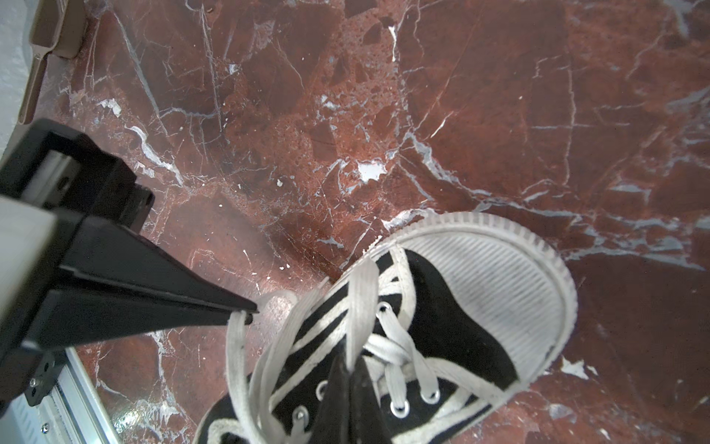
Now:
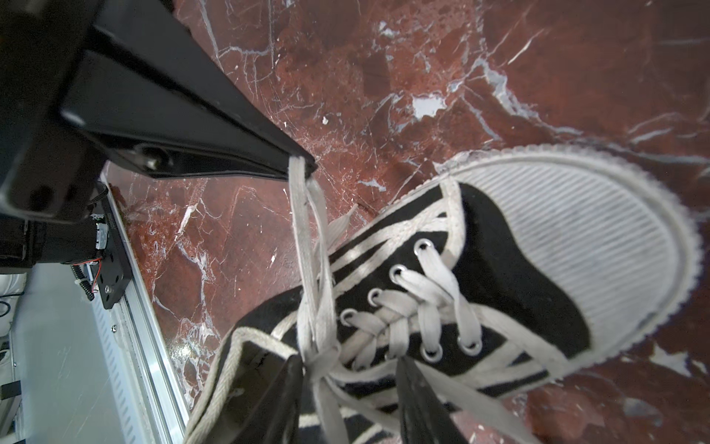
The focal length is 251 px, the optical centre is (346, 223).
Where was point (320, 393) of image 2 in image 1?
out of view
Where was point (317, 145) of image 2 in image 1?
[273, 206]
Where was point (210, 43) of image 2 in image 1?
[148, 102]
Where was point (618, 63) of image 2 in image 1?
[507, 140]
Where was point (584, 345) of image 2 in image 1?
[513, 378]
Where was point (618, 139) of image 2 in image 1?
[516, 198]
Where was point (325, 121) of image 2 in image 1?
[280, 183]
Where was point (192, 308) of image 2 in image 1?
[149, 387]
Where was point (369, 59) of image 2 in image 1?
[316, 127]
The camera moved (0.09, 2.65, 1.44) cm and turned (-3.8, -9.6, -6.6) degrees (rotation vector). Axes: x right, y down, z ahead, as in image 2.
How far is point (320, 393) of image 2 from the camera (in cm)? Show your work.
Match in image 1: out of view, so can't triangulate
Depth ~ 9.2 cm
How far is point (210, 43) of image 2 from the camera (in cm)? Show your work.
Match in image 1: (148, 102)
Lens distortion: small, but non-square pixels can throw off triangulation
Depth ~ 28.9 cm
